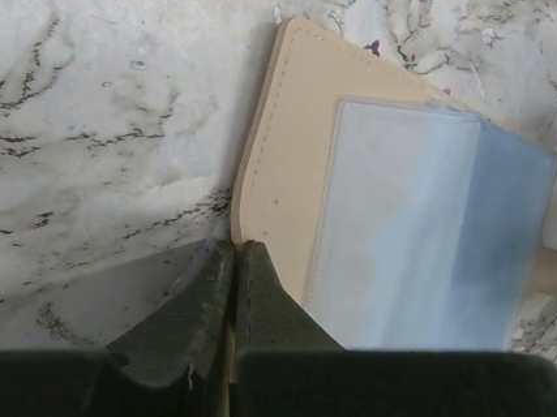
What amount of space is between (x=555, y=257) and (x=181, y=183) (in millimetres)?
193

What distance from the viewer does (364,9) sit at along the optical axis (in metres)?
0.169

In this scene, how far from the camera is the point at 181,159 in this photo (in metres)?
0.141

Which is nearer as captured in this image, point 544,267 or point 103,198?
point 103,198

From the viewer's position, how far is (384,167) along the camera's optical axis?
178 mm

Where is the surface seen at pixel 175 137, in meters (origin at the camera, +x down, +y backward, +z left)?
(-0.018, -0.138, 0.025)

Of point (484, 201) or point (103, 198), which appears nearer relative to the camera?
point (103, 198)

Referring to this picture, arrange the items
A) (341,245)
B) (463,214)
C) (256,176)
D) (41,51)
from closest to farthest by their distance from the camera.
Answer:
(41,51) < (256,176) < (341,245) < (463,214)

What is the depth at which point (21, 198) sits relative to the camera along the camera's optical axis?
0.119 metres

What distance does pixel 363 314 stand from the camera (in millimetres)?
185

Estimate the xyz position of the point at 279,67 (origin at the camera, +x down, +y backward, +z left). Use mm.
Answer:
(-38, -149, 0)

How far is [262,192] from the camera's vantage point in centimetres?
15.4

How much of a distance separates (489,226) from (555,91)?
0.075 metres

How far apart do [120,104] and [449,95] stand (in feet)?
0.400

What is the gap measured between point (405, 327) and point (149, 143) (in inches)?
4.44

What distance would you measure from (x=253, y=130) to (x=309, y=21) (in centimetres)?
3.4

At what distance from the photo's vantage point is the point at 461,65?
0.202 meters

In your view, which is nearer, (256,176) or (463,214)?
(256,176)

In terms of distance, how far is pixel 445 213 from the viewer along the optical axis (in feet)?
0.653

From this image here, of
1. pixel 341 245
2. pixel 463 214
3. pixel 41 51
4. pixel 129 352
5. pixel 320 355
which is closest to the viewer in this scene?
pixel 320 355

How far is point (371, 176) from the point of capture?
17.5cm

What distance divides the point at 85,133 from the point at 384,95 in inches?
3.63

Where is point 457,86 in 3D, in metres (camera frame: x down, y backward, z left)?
(-0.044, -0.203, -0.064)
